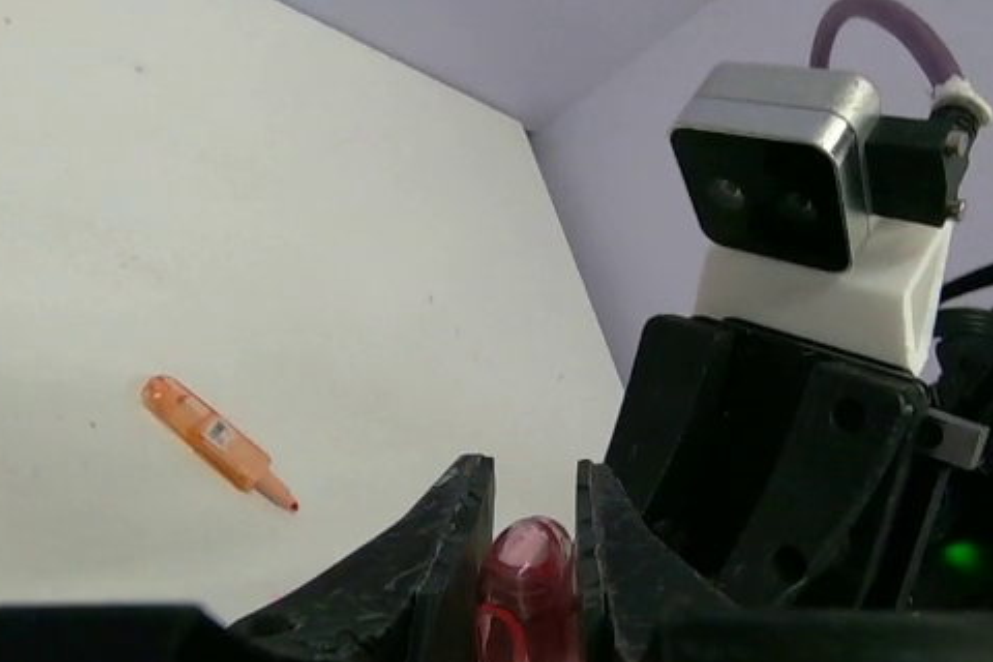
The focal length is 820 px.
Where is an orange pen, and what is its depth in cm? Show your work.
Position in the image: (226, 449)
Edge pixels: (147, 381), (297, 509)
Size in the image = √((297 − 147)² + (509 − 381)²) = 197 px
True size ≈ 11.4 cm
Distance = focal length × true size / size in the image = 820 × 11.4 / 197 = 47.5 cm
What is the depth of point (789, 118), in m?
0.167
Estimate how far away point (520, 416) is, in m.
0.749
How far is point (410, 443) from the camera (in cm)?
61.7
